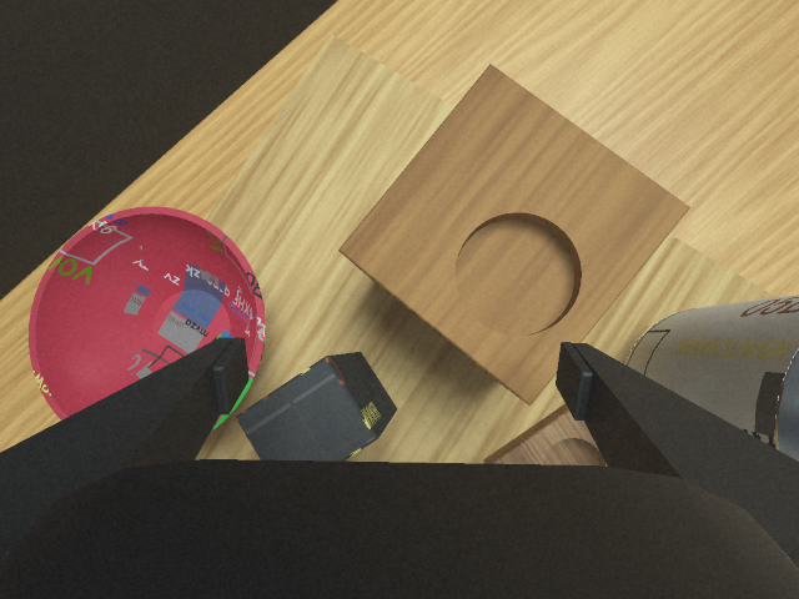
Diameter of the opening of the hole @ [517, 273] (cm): 3.7
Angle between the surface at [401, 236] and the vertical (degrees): 90
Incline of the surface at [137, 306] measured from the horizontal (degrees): 46
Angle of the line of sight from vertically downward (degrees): 7
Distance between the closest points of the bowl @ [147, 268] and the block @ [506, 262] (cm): 3.9
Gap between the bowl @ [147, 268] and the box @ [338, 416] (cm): 0.9
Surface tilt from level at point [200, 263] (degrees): 48
